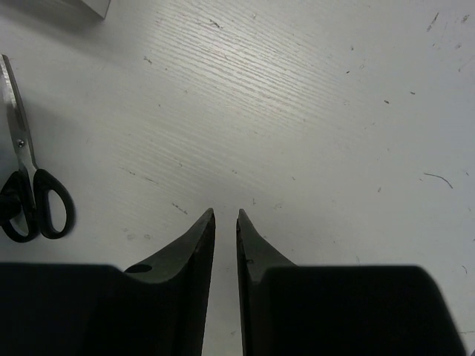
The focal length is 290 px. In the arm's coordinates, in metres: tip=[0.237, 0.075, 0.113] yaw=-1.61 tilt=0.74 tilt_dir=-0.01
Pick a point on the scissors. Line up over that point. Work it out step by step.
Scissors: at (28, 185)
Going straight down, the gripper lands at: (233, 184)
Error right in the picture: about -0.179 m
Error up in the picture: about -0.004 m
Picture right, in the arm's axes = (cos(yaw), sin(yaw)) = (cos(-1.61), sin(-1.61)) = (-0.039, -0.999)
Picture up, in the arm's axes = (-sin(yaw), cos(yaw)) = (0.999, -0.039)
Move = error right * picture right + error up * picture up = -0.179 * (-0.039, -0.999) + (-0.004) * (0.999, -0.039) = (0.003, 0.179) m
New position = tip + move = (0.237, 0.075) + (0.003, 0.179) = (0.240, 0.254) m
Distance to move = sqrt(0.003^2 + 0.179^2) = 0.179 m
Lined up before the move (within 0.02 m)? 0.179 >= 0.02, so no
